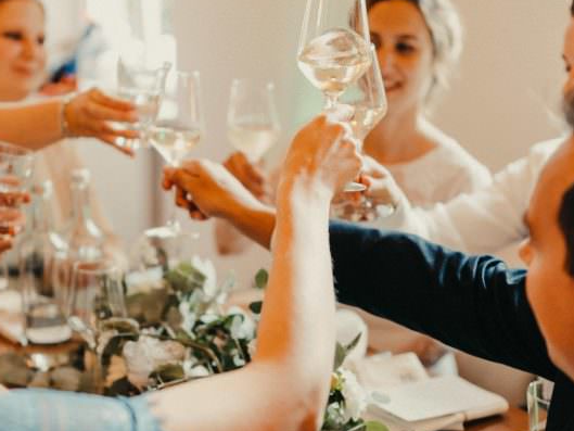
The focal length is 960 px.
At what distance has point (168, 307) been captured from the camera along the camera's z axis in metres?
1.81

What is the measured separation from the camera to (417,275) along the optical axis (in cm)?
140

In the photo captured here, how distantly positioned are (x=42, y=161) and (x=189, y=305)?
148cm

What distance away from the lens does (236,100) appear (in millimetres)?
2355

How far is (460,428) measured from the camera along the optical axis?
5.45 feet

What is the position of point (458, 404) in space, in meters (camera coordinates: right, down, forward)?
(0.30, 0.33, 1.69)

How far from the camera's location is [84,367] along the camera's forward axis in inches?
71.0

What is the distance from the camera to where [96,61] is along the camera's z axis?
4.37 m

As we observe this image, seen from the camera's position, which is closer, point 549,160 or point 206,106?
point 549,160

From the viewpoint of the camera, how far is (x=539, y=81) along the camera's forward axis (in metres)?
2.68

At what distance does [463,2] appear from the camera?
283 cm

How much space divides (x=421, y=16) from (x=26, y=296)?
4.41 feet

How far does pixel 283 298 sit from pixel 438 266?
49 centimetres

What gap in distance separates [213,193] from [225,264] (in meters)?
2.27

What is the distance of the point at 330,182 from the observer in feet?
3.65

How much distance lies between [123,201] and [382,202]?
2.72m

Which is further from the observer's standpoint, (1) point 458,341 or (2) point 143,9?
(2) point 143,9

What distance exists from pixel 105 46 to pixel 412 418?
3192 mm

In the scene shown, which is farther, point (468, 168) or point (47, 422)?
point (468, 168)

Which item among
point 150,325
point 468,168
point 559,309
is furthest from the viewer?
point 468,168

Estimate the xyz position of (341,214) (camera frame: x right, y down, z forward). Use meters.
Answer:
(0.10, 0.00, 1.80)

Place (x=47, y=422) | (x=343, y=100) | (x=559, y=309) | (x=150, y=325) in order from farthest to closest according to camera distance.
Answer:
(x=150, y=325), (x=343, y=100), (x=559, y=309), (x=47, y=422)

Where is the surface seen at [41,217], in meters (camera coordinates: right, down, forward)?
(-0.61, 0.00, 2.35)
